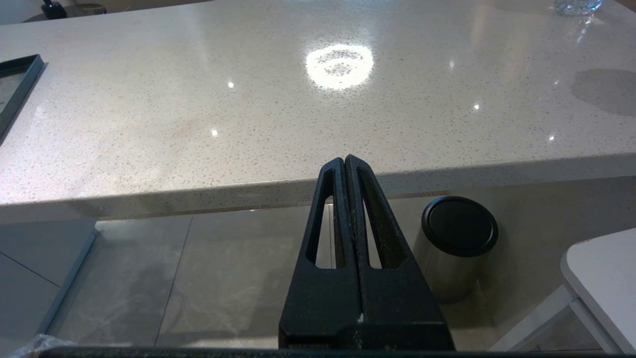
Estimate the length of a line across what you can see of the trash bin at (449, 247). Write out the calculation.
Real span ≈ 18.5 cm
Edges: (419, 233), (483, 264)
Span in pixels = √((483 − 419)² + (264 − 233)²) = 71 px
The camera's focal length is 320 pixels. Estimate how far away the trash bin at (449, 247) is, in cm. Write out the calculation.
Depth = focal length × real span / span in pixels = 320 × 18.5 / 71 = 83.4 cm
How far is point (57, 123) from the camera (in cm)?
46.4
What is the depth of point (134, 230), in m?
1.341
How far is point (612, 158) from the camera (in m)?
0.323
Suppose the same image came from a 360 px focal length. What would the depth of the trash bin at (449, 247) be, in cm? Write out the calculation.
Depth = focal length × real span / span in pixels = 360 × 18.5 / 71 = 93.8 cm
